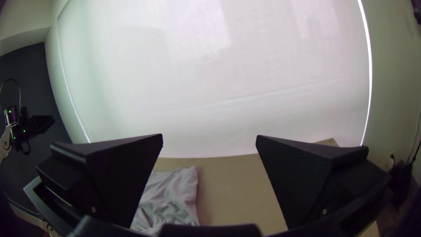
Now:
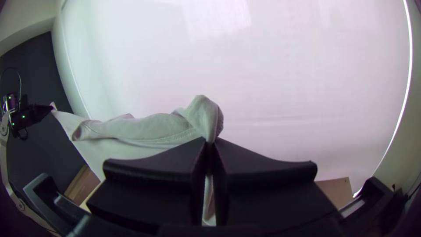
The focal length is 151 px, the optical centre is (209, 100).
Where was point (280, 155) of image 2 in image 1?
[255, 119]
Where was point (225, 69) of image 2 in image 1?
[195, 45]
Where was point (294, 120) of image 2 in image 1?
[259, 80]
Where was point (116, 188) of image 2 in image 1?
on the gripper
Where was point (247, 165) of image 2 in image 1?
on the gripper
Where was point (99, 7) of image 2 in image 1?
[96, 13]
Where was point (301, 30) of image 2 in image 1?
[249, 8]
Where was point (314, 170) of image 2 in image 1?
on the gripper
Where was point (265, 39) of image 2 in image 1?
[222, 18]
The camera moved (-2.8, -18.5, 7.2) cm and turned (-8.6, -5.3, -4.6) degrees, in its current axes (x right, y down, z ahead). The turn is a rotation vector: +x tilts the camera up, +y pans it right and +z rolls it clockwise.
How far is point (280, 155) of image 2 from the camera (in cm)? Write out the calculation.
In image 1: (255, 119)
Lens distortion: too large to triangulate
Estimated depth ≈ 46.1 cm
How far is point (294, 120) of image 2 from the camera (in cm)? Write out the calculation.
In image 1: (259, 80)
Lens distortion: too large to triangulate
Estimated depth ≈ 39.1 cm
